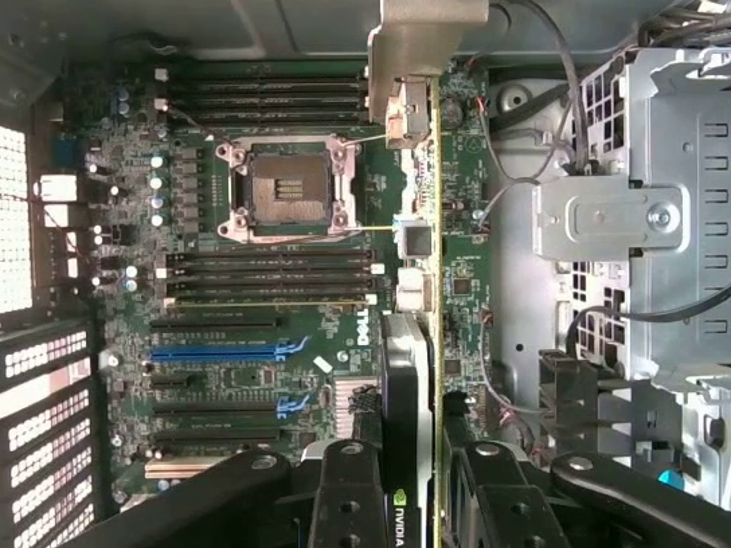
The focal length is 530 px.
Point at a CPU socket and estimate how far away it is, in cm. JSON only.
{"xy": [290, 180], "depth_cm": 37.7}
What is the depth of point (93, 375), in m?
0.378
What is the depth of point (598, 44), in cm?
35.9
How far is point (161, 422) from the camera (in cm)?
38.3
